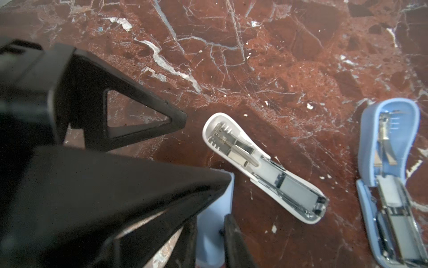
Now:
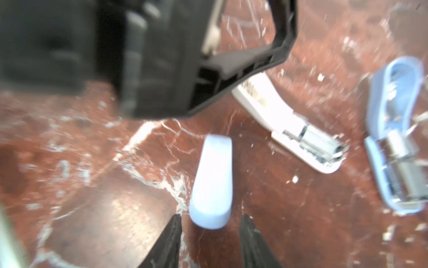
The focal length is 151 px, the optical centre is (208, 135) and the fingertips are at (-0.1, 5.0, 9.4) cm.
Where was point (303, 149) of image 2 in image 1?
[281, 199]
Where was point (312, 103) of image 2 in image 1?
[298, 138]
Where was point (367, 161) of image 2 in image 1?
[358, 207]
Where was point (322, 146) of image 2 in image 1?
[299, 199]
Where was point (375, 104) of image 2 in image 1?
[366, 147]
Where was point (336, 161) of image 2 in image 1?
[316, 214]
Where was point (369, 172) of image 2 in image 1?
[360, 221]
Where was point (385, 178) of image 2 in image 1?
[376, 230]
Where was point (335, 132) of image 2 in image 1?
[323, 172]
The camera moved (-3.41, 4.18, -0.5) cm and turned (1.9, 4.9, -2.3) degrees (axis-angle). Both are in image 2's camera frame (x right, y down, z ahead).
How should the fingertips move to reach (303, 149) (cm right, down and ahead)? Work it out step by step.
Match in image 1: (281, 199)
Lens distortion: small
Corrected for the turn = (281, 199) rotated by (-1.9, -4.9, 2.3) degrees = (264, 205)
Shift in y = 205 - 149 = 56 px
Pixels from centre = 205 - 135 = 70 px
Depth = (focal length × move down - pixels from centre × move ahead) / shift = (151 × 4.18 - 70 × (-0.5)) / 56 = (631.18 - (-35)) / 56 = 666.18 / 56 = 11.9 cm
Right of the camera = (x - centre x) × depth / focal length = (303 - 208) × 11.9 / 151 = 7.5 cm
Down from the camera = (y - centre y) × depth / focal length = (149 - 135) × 11.9 / 151 = 1.1 cm
From the fingertips = (right, down, depth) - fingertips = (7.5, 1.1, 11.9) - (-0.1, 5.0, 9.4) = (7.6, -3.9, 2.5) cm
Is that point where the fingertips would close? no
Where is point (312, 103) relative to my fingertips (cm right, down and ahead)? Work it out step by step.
Match in image 1: (298, 138)
Lens distortion: small
Corrected for the turn = (298, 138) rotated by (-1.9, -4.9, 2.3) degrees = (281, 146)
Shift in y = 146 - 103 = 43 px
Pixels from centre = 146 - 135 = 11 px
Depth = (focal length × move down - pixels from centre × move ahead) / shift = (151 × 4.18 - 11 × (-0.5)) / 43 = (631.18 - (-5.5)) / 43 = 636.68 / 43 = 14.8 cm
Right of the camera ≈ 10.3 cm
Down from the camera ≈ -2.9 cm
From the fingertips = (right, down, depth) - fingertips = (10.3, -2.9, 14.8) - (-0.1, 5.0, 9.4) = (10.4, -7.9, 5.4) cm
Is that point where the fingertips would close? no
